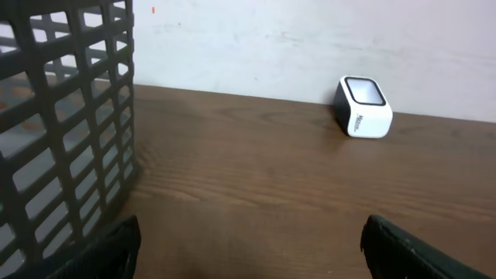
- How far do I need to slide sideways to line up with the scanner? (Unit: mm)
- right 215 mm
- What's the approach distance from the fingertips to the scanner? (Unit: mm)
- 381 mm
